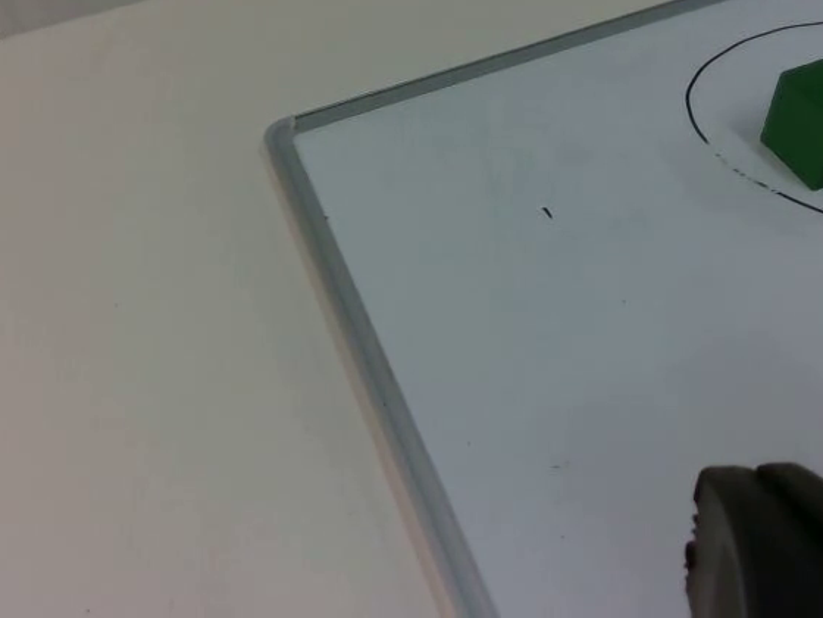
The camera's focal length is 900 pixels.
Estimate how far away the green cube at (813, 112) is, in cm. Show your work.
True size ~ 6.9 cm
Opposite edges: (813, 64), (813, 189)
Size in pixels = 189 - 64 = 125 px
Depth = focal length * true size / size in pixels = 900 * 6.9 / 125 = 49.7 cm
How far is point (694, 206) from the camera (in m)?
0.52
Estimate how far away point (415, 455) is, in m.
0.43
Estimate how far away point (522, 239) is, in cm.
51.2
